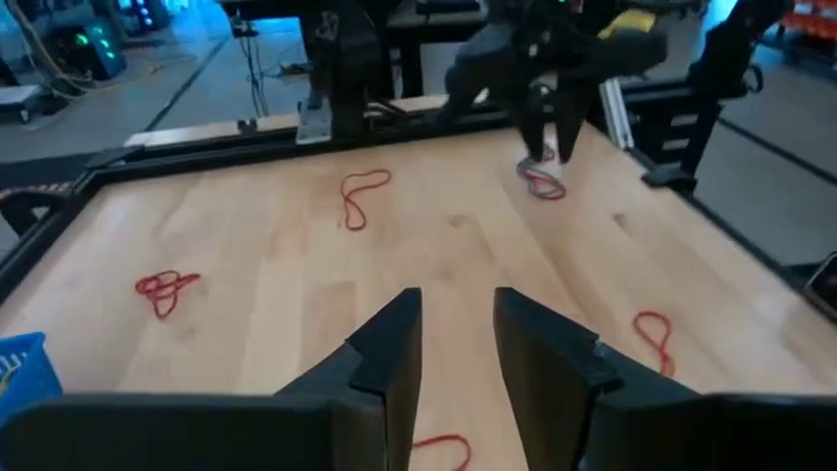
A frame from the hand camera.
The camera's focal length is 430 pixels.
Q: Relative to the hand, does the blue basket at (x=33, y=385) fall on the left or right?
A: left
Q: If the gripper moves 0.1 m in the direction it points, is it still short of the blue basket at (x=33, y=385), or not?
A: Yep.
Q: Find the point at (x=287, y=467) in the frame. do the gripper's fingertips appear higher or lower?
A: Higher.
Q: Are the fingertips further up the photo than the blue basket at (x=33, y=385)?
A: Yep.
